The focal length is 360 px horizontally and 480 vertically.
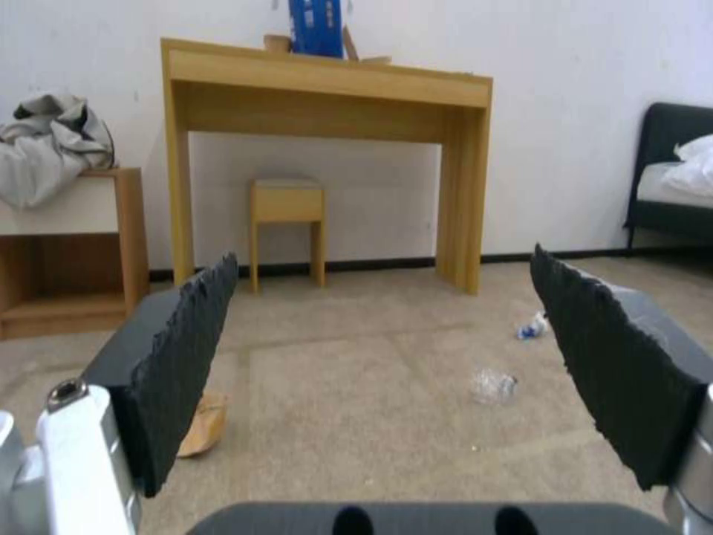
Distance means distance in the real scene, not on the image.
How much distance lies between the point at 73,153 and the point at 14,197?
0.628ft

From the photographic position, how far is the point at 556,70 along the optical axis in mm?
2313

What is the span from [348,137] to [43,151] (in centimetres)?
123.5

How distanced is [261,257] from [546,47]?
200.1 centimetres

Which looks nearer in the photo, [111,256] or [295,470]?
[295,470]

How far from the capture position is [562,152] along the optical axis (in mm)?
2407

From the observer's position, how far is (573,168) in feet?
8.043

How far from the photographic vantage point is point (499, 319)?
1.551 meters

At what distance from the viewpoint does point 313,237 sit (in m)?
1.930

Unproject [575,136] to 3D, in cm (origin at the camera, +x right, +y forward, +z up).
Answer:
(146.3, 242.1, 65.6)

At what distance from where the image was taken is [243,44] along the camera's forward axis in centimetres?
177.2

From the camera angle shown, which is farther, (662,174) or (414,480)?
(662,174)

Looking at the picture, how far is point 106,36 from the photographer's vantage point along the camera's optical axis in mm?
1619

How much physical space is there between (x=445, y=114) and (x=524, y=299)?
33.29 inches

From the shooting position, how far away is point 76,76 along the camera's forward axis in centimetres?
160.6

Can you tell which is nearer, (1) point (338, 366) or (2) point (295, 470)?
(2) point (295, 470)

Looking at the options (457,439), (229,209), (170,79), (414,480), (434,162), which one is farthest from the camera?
(434,162)

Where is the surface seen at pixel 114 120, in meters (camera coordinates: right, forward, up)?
(-1.134, 1.667, 0.510)

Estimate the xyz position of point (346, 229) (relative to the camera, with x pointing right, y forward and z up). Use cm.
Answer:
(-6.4, 206.0, 15.9)

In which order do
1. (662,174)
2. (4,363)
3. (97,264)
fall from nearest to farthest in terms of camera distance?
(4,363), (97,264), (662,174)

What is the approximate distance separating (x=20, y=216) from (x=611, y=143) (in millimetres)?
3218

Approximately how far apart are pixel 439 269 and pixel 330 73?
3.466 feet

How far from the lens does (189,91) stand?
157.9 centimetres
